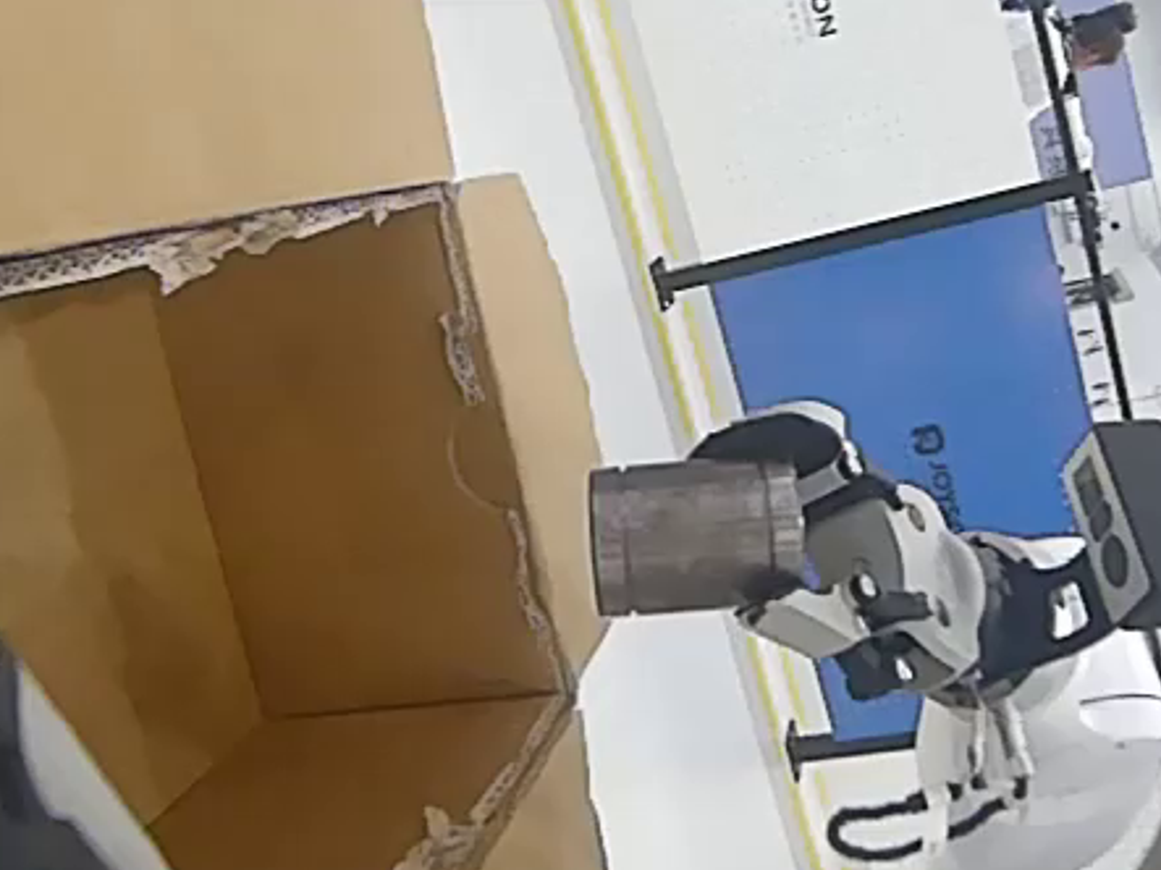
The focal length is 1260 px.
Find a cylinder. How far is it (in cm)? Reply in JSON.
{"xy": [685, 535], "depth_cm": 40.9}
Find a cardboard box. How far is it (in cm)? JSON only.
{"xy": [171, 362], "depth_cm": 55.8}
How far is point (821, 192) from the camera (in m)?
3.21
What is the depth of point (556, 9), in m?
3.11
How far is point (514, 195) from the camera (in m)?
0.59
